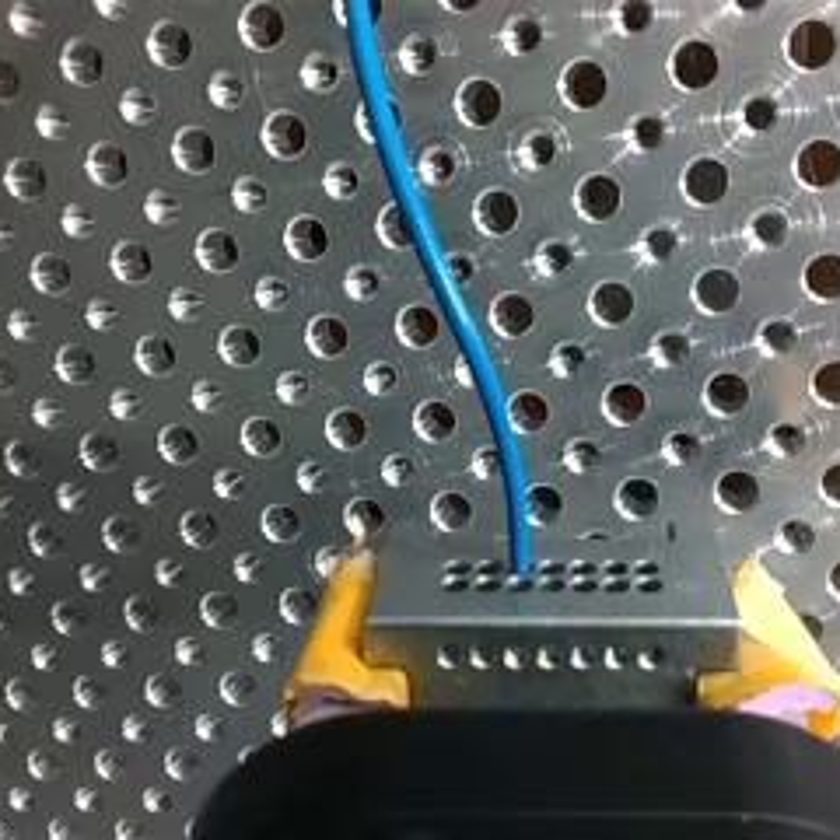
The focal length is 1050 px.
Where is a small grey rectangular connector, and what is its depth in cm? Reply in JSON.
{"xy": [586, 635], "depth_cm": 12.2}
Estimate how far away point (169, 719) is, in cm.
25.6
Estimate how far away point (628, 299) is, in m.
0.205
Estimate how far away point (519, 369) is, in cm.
21.1
